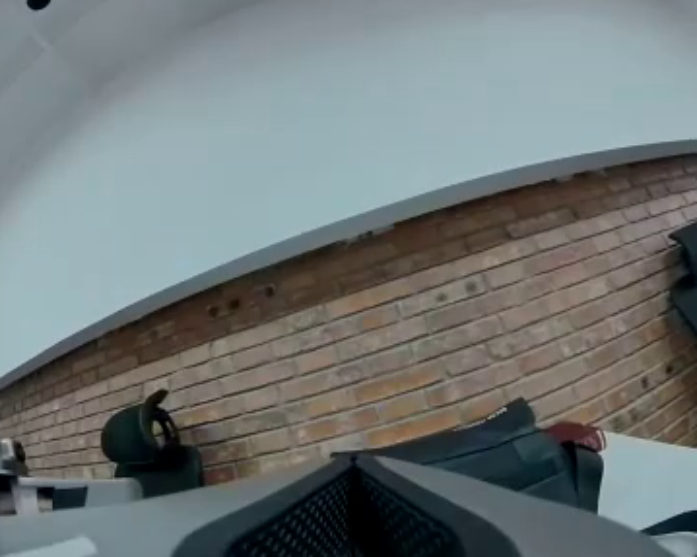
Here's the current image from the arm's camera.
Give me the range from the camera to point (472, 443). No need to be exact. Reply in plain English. Seen from the camera, point (472, 443) lies at a depth of 13 inches.
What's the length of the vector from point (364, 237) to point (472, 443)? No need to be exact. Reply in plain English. The real-world distance between point (364, 237) and point (472, 443) is approximately 24 inches.
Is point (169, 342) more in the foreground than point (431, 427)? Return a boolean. False
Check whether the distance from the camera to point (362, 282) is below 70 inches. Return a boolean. True
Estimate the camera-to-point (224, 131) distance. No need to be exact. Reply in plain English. From where the picture was taken, point (224, 131) is about 35 inches away.
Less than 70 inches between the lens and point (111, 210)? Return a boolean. True
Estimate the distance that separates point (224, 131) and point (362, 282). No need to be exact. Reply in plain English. The actual distance between point (224, 131) and point (362, 282) is close to 27 inches.
